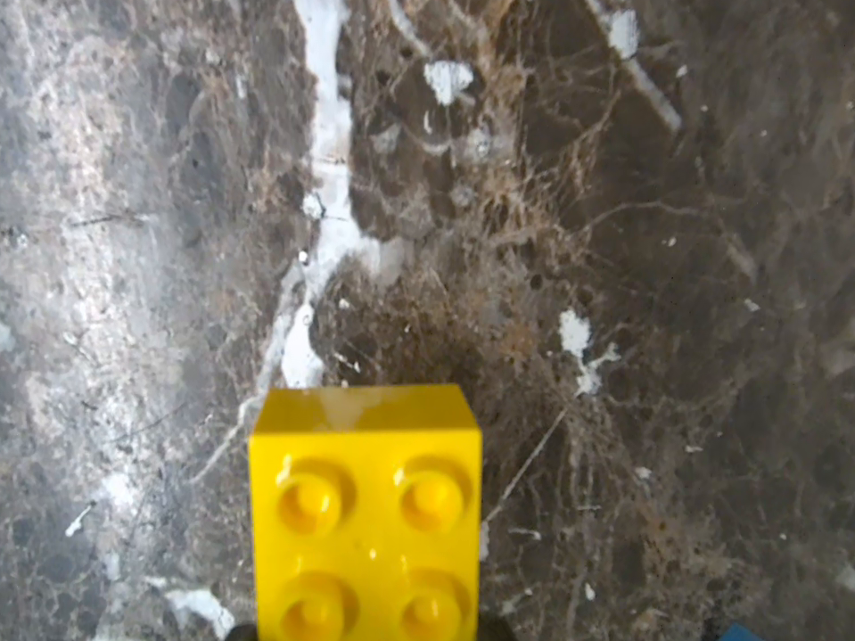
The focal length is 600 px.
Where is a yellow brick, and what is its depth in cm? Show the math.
Location: (366, 459)
Opposite edges: (256, 577), (477, 570)
Span in pixels = √((477 - 256)² + (577 - 570)²) = 221 px
Real span ≈ 3.1 cm
Depth = focal length × real span / span in pixels = 600 × 3.1 / 221 = 8.4 cm
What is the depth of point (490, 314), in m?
0.14
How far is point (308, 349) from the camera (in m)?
0.14
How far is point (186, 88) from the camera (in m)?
0.13
